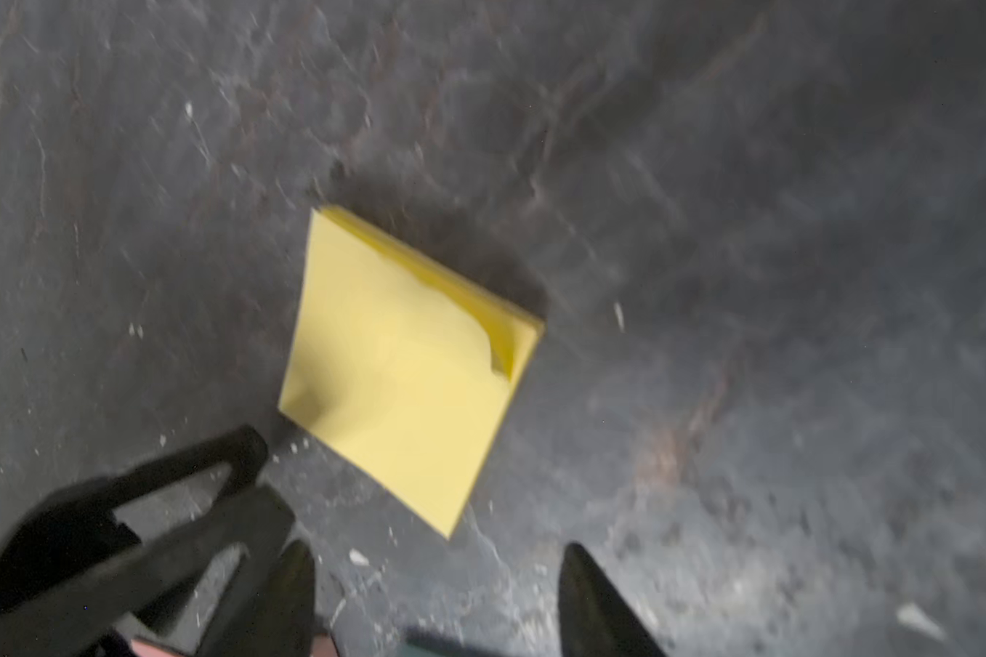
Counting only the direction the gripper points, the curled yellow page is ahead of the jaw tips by 6.6 cm.
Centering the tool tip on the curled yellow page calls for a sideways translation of 1.1 cm to the left.
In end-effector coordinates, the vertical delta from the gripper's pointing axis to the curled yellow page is 0.3 cm up.
